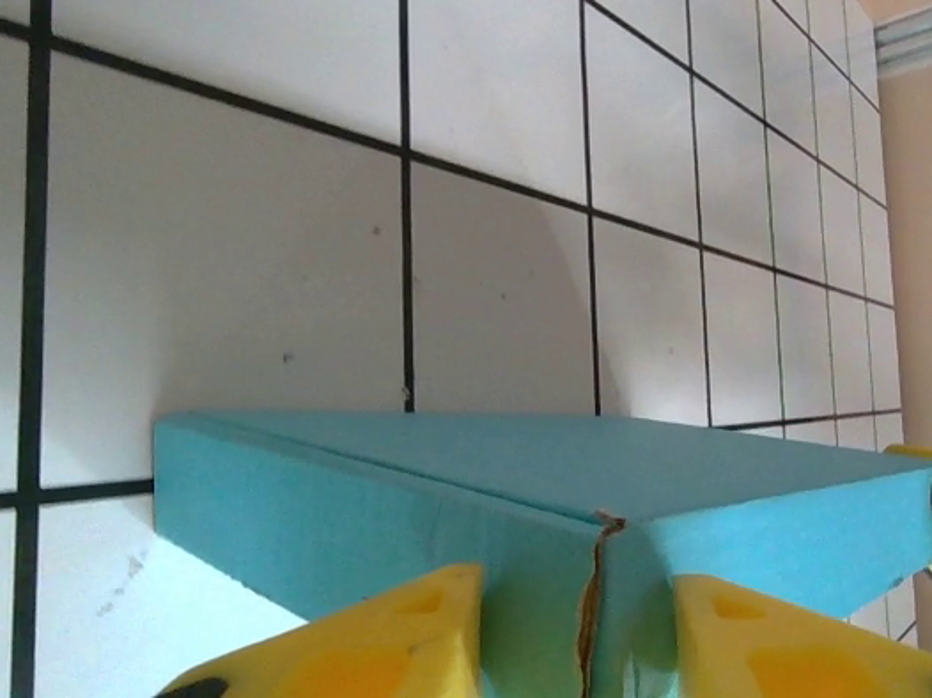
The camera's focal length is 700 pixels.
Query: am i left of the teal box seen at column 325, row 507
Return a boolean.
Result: false
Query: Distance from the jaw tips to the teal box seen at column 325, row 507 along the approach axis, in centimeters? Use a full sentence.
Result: Moving straight along its axis, the tool tip reaches the level of the teal box seen at column 325, row 507 after 2.9 cm.
